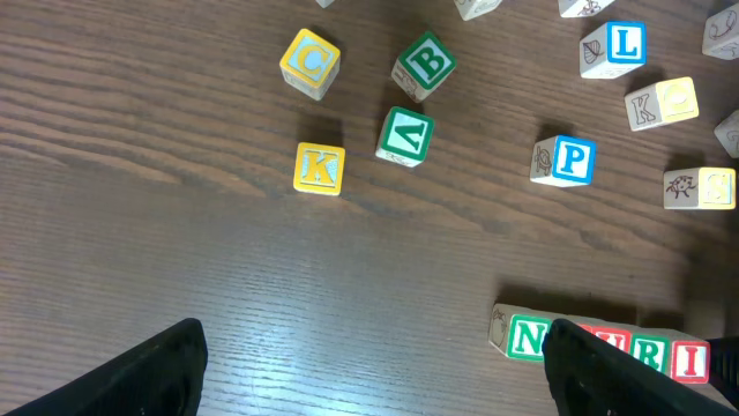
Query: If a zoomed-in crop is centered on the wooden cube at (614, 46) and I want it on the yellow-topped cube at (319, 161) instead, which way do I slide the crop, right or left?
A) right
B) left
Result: B) left
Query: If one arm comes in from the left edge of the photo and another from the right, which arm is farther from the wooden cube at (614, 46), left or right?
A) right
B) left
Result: B) left
